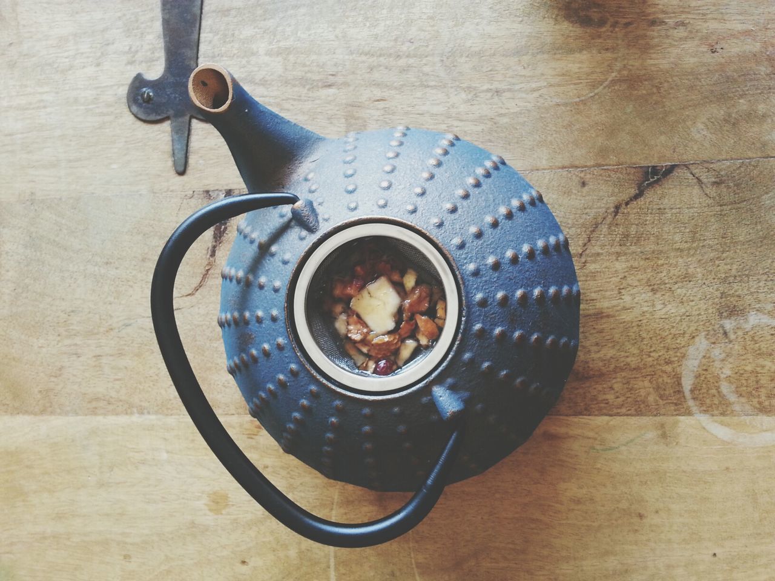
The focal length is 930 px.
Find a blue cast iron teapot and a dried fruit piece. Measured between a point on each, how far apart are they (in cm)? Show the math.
Blue cast iron teapot: at (376, 309), depth ≈ 39.5 cm
Dried fruit piece: at (378, 304), depth ≈ 39.5 cm
Difference in the image plane ≈ 0.2 cm
Depth difference = 39.5 − 39.5 = 0.0 cm
Total distance = √(difference in the image plane² + depth difference²) = √(0.2² + 0.0²) = 0.2 cm
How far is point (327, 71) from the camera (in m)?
0.518
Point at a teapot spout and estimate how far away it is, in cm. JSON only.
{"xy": [250, 129], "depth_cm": 38.8}
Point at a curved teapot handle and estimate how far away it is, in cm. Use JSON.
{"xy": [221, 436], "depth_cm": 36.8}
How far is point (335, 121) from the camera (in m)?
0.514
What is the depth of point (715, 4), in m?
0.498
